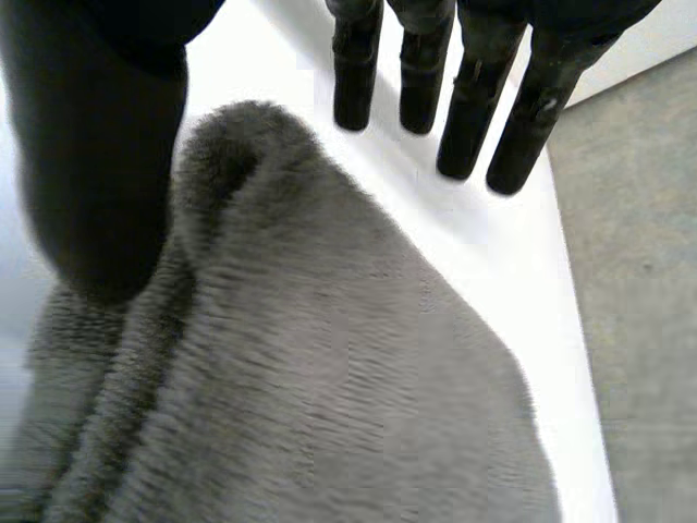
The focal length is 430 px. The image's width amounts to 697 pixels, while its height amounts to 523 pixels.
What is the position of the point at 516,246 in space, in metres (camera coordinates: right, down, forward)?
(0.223, -0.014, 0.555)

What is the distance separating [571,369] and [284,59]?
1.642 ft

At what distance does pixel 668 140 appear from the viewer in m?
0.662

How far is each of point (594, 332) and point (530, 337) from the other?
185mm

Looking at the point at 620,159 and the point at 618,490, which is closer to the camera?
the point at 618,490

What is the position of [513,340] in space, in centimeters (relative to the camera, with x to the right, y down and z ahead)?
(18.4, 9.0, 46.7)

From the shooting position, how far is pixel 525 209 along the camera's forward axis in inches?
24.41

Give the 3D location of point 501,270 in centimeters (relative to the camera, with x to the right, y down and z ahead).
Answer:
(18.3, 1.5, 50.0)

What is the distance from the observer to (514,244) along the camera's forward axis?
1.820 ft

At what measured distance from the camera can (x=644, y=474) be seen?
1.671ft

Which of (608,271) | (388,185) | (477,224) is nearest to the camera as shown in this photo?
(388,185)

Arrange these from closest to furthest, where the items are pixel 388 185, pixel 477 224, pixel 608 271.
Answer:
pixel 388 185, pixel 477 224, pixel 608 271

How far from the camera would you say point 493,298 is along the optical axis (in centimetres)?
46.6

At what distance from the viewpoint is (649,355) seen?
55.8 cm

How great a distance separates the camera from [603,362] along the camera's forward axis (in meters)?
0.591

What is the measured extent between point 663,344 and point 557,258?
0.175 m

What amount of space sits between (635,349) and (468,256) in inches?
12.19

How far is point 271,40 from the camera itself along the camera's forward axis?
33.9 cm

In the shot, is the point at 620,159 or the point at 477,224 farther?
the point at 620,159

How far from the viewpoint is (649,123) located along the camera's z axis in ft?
2.281

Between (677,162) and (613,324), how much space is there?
0.267m

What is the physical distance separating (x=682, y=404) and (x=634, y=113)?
18.82 inches

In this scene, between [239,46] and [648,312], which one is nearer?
[239,46]
